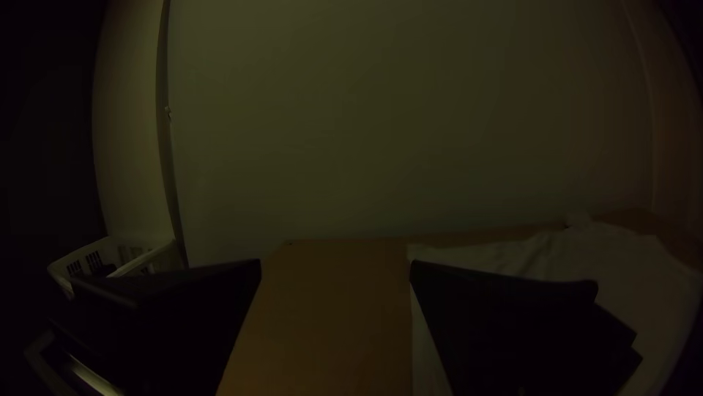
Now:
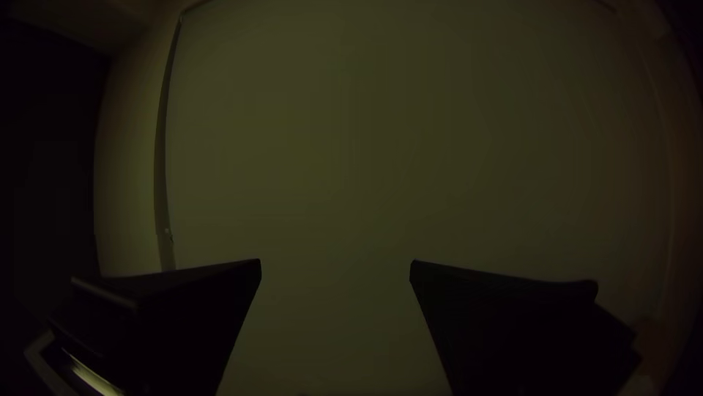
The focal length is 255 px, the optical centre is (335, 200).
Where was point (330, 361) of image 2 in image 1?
[316, 190]
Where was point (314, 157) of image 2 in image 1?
[298, 11]
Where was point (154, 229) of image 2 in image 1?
[153, 105]
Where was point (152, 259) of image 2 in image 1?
[150, 134]
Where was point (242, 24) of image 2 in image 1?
out of view
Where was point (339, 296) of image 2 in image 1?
[321, 116]
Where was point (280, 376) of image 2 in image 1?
[267, 221]
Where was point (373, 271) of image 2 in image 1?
[351, 90]
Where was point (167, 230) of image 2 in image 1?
[166, 102]
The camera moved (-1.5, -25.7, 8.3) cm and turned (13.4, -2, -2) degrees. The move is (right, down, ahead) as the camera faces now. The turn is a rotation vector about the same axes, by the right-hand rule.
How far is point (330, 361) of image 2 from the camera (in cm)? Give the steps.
Same point in image 1: (316, 190)
Lens distortion: too large to triangulate
Depth by eye ≈ 50.0 cm
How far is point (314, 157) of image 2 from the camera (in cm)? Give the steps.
Same point in image 1: (298, 11)
Lens distortion: too large to triangulate
Depth by eye ≈ 51.5 cm
